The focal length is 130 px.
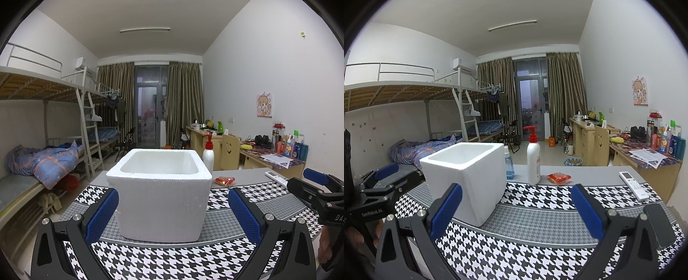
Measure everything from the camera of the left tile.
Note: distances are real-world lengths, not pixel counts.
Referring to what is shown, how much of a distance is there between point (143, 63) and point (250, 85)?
3.26m

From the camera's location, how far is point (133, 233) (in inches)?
8.84

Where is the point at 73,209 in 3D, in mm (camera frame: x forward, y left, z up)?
(288, 300, -177)

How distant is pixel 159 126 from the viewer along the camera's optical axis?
3963mm

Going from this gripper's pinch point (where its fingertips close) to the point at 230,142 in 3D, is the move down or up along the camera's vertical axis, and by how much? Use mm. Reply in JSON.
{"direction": "up", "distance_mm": 115}

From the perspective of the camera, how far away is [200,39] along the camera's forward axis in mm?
2511

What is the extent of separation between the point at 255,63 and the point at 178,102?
103.03 inches

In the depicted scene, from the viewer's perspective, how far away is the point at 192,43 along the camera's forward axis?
272.6cm

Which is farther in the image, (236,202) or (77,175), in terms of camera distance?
(77,175)

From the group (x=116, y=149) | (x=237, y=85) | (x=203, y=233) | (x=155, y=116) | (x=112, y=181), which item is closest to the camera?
(x=112, y=181)

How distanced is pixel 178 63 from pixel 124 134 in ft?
8.94

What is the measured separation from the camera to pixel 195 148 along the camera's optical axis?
2.74 meters

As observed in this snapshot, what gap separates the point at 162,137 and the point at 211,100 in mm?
1822

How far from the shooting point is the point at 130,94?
352.7cm

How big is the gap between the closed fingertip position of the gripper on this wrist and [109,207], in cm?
6.6

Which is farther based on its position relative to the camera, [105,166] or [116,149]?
[116,149]

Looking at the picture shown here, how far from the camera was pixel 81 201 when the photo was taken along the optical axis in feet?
1.09

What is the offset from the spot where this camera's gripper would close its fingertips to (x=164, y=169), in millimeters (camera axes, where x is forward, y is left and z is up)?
(226, 23, -17)

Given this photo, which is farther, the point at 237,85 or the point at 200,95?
the point at 200,95

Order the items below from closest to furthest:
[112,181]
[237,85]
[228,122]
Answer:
[112,181]
[237,85]
[228,122]

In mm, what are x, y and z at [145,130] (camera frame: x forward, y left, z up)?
(4004, 854, 620)

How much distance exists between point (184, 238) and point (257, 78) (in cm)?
198.4

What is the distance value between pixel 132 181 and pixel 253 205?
16.7 cm

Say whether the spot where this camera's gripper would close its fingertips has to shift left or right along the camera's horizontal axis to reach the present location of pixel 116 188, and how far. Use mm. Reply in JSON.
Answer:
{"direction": "left", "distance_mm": 92}

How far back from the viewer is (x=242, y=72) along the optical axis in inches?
66.13

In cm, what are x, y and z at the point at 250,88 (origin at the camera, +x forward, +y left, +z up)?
(156.1, -114.9, 91.8)

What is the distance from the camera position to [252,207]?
7.4 cm
